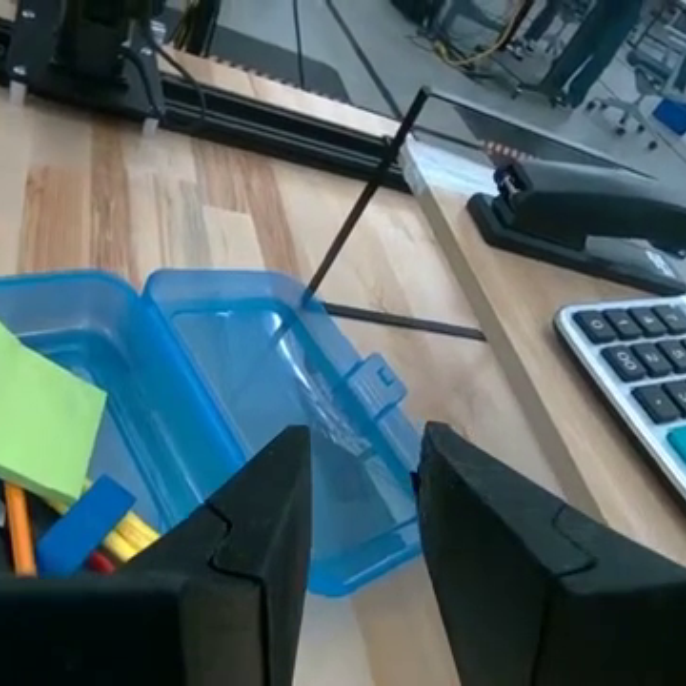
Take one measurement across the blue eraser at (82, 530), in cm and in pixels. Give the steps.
Actual span: about 2.1 cm
Endpoints: (64, 512), (98, 546)
Span in pixels = sqrt((98 - 64)^2 + (546 - 512)^2) = 48 px
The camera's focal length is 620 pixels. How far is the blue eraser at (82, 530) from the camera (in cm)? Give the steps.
Depth = focal length * actual span / span in pixels = 620 * 2.1 / 48 = 27.1 cm
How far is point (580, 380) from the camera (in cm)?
27.5
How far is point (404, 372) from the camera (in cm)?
47.4
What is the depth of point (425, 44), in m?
4.07
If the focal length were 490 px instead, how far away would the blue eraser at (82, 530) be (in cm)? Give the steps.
Depth = focal length * actual span / span in pixels = 490 * 2.1 / 48 = 21.4 cm
